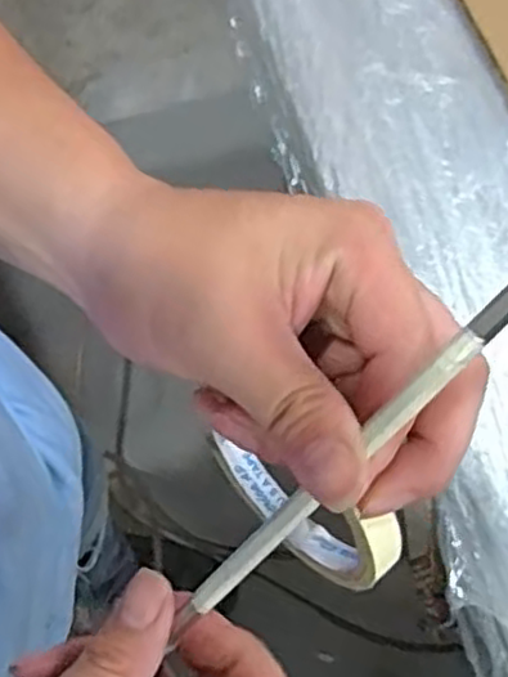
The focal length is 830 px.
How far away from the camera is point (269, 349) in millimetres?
227

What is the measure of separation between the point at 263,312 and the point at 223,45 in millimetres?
1387

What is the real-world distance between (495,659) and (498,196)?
0.36 m

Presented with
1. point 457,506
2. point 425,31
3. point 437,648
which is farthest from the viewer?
point 437,648

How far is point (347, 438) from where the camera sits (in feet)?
0.71

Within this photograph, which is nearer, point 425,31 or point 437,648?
point 425,31

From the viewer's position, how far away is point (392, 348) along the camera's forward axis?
0.24m

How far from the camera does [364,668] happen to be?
1.27 m

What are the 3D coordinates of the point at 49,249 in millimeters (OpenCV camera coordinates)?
(-70, -30, 292)

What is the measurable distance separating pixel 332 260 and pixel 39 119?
138 mm

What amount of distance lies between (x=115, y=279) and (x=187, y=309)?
30mm

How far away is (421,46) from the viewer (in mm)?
715

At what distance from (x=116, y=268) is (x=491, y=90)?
1.809 feet

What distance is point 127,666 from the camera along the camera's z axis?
250 mm

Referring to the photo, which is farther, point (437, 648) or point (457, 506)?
point (437, 648)

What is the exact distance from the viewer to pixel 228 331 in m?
0.23

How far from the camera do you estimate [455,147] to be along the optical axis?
698mm

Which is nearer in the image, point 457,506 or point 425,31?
point 457,506

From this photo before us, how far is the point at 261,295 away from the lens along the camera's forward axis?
0.23 m

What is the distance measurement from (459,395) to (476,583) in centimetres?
38.9

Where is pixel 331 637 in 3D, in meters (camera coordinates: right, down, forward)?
(0.124, 0.478, 1.297)

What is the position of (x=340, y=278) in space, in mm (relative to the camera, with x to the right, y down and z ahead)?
(25, -17, 238)

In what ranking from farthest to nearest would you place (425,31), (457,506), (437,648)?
(437,648) > (425,31) > (457,506)
